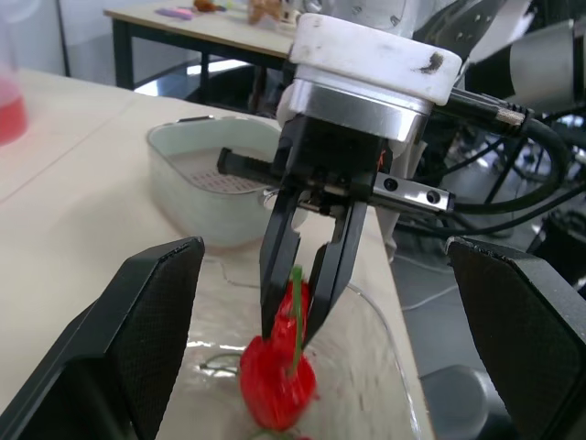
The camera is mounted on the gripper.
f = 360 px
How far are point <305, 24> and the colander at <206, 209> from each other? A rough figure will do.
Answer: Looks like 23 cm.
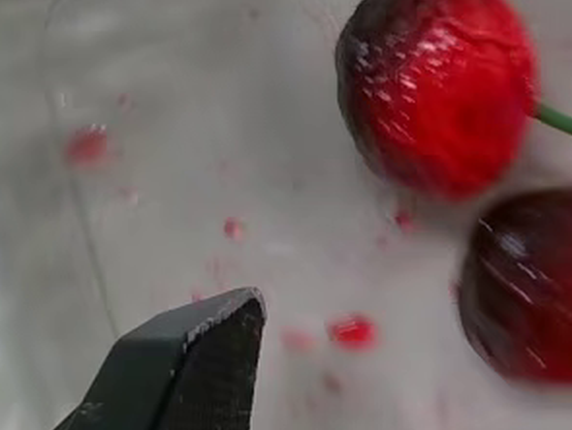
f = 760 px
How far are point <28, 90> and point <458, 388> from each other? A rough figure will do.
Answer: Looks like 9 cm.
